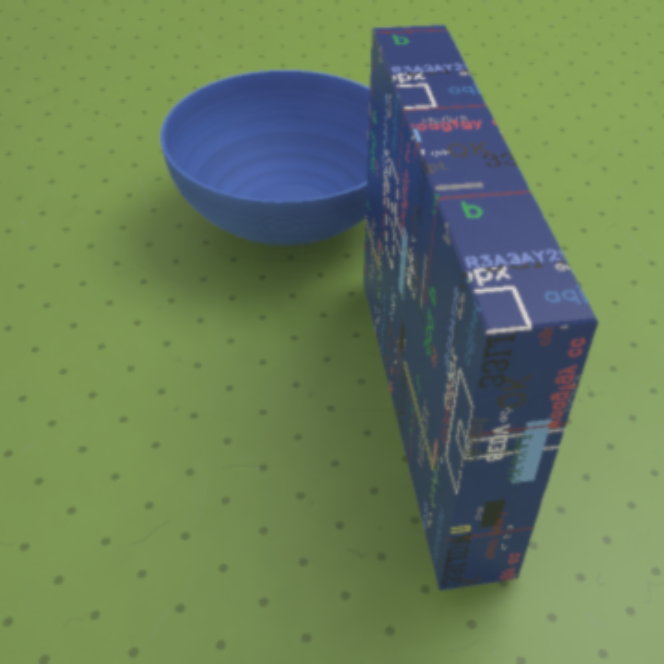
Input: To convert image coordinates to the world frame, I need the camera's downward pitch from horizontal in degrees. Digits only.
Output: 45
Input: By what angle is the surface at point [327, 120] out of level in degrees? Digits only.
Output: 61
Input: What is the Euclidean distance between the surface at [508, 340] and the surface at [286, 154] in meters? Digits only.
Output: 0.28
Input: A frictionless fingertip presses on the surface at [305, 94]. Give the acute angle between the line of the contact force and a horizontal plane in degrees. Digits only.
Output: 13
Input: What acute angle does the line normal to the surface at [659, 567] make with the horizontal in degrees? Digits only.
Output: 90
